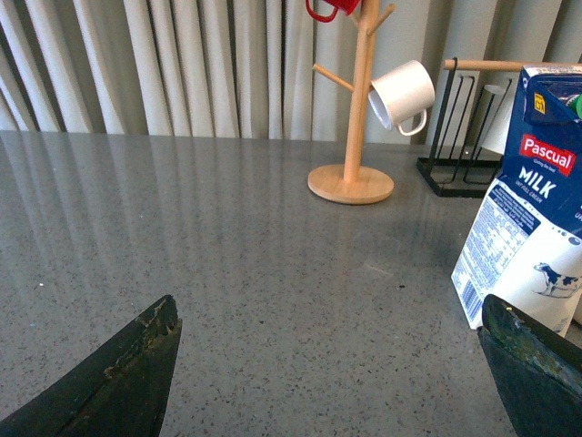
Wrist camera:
Q1. With 26 in more along my pointing direction, would I still be short of the wooden mug tree @ column 355, row 101?
(A) No
(B) Yes
A1. A

Q2. Relative to my gripper, is the small white cup @ column 402, row 94 on the left or the right?
(A) left
(B) right
A2. B

Q3. How far in front of the end effector tip, along its axis, is the milk @ column 532, row 209?
(A) 5.8 in
(B) 3.8 in
A3. A

Q4. Would the gripper still be short of the small white cup @ column 402, row 94 after advancing 29 in in the direction it points?
(A) Yes
(B) No
A4. B

Q5. How far is the milk @ column 532, row 209 laterally from where the fingertips are?
(A) right 6.3 in
(B) left 6.3 in
A5. A

